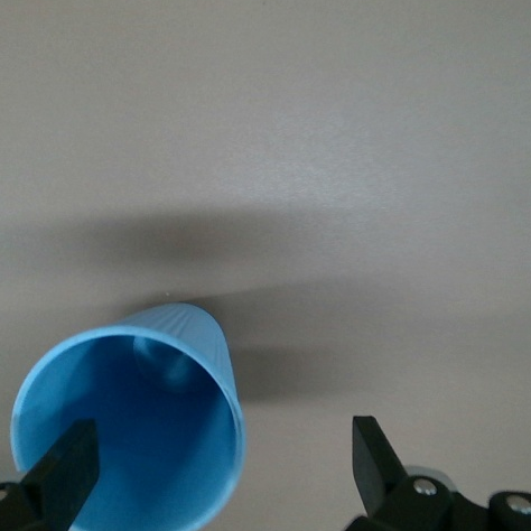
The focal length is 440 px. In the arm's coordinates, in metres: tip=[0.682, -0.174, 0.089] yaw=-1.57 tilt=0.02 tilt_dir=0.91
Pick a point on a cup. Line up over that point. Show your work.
Cup: at (133, 427)
Where the gripper would land: (236, 348)
Offset right in the picture: about -0.050 m
Offset up in the picture: about -0.026 m
Picture right, in the arm's axes = (cos(yaw), sin(yaw)) = (cos(-1.57), sin(-1.57)) = (0.001, -1.000)
Picture up, in the arm's axes = (-sin(yaw), cos(yaw)) = (1.000, 0.001)
Move = offset right * picture right + offset up * picture up = -0.050 * (0.001, -1.000) + (-0.026) * (1.000, 0.001) = (-0.026, 0.050) m
New position = tip + move = (0.682, -0.174) + (-0.026, 0.050) = (0.656, -0.124) m
Length of the move = sqrt((-0.026)^2 + 0.050^2) = 0.056 m
Lined up before moving (within 0.02 m)? 0.056 >= 0.02, so no
